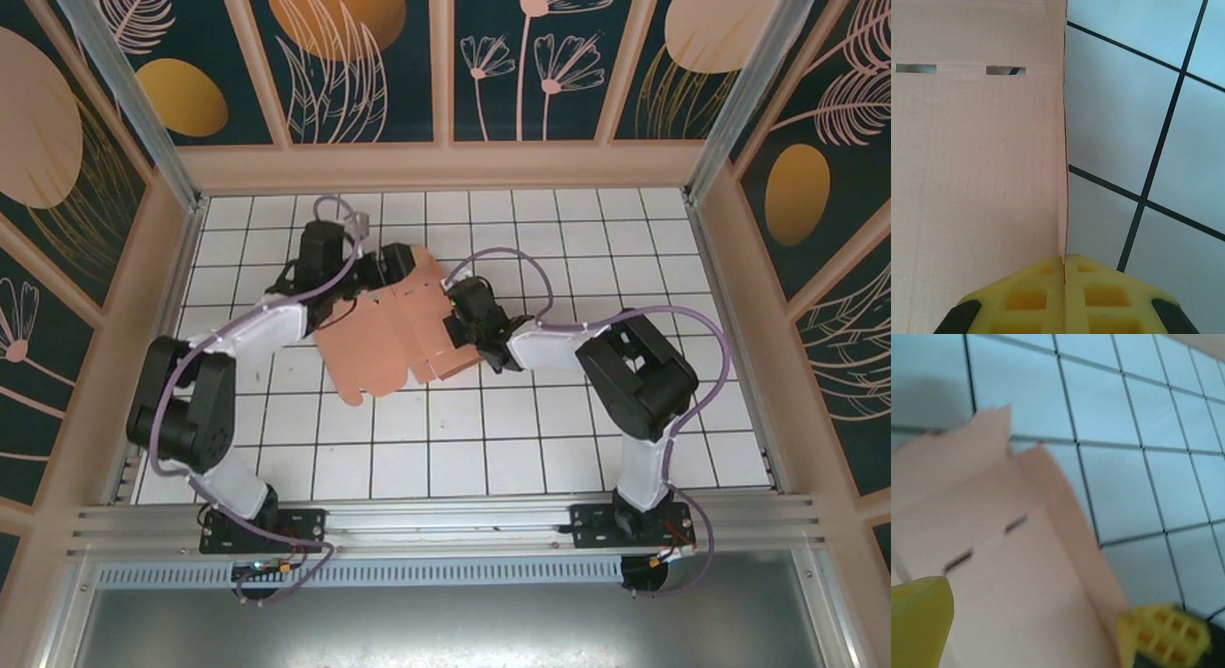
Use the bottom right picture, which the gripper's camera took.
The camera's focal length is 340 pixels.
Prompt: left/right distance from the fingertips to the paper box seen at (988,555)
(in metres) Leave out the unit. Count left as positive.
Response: +0.072

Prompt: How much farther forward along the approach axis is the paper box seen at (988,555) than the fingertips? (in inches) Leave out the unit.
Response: 4.5

